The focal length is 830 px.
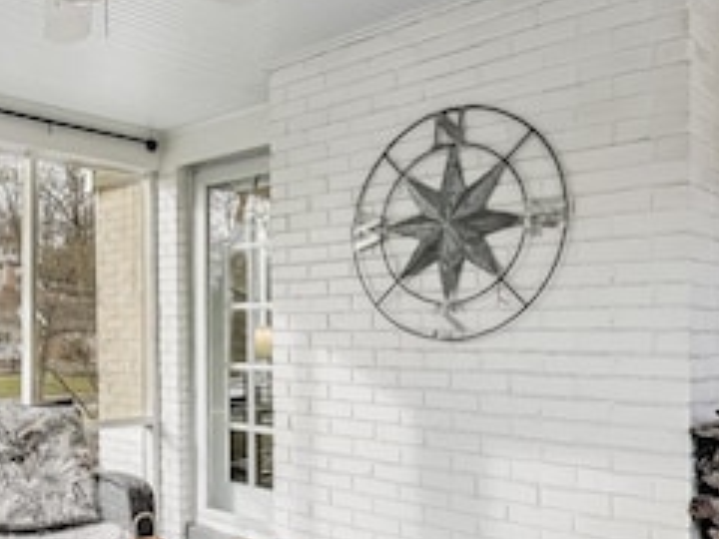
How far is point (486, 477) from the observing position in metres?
3.03

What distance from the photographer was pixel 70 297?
4431 mm

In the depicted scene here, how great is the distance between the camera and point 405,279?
3.31 metres

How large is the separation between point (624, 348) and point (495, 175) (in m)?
0.75

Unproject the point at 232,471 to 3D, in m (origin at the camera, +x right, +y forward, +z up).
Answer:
(-0.74, 4.62, -1.17)

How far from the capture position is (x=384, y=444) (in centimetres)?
329

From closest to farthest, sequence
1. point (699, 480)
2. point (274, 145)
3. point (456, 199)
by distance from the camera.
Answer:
1. point (699, 480)
2. point (456, 199)
3. point (274, 145)

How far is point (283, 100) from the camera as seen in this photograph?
3.79m

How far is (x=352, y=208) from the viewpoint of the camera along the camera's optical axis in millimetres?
3517

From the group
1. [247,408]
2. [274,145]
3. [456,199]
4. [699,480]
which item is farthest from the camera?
[247,408]

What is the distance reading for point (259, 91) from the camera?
420 centimetres

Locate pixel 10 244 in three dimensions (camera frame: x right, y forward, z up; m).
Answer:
(-1.84, 4.17, 0.14)

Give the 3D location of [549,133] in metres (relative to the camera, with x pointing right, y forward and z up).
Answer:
(0.60, 3.04, 0.42)

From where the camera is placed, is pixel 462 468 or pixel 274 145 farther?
pixel 274 145

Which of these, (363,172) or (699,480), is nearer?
(699,480)

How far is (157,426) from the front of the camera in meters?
4.71

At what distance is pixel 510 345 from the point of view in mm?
3044

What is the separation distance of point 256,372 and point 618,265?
2.22 meters

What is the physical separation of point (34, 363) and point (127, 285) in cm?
78

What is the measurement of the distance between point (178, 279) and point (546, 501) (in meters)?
2.62

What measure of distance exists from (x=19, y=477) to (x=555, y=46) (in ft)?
8.67

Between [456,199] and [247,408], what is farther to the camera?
[247,408]

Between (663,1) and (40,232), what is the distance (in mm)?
3017
